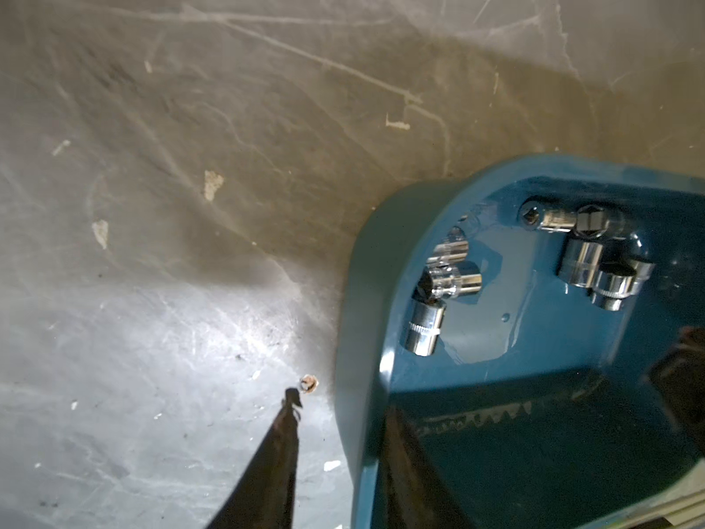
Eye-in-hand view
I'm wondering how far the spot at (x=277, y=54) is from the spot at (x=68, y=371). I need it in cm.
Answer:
Around 14.4 cm.
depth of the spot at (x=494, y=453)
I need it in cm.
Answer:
About 17.9 cm.
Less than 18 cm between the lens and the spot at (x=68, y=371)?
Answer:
Yes
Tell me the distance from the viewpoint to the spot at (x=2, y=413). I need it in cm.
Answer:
Depth: 10.9 cm.
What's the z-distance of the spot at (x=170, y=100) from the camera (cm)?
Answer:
Estimated at 10.1 cm.
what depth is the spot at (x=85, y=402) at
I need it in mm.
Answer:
It's 119 mm away.
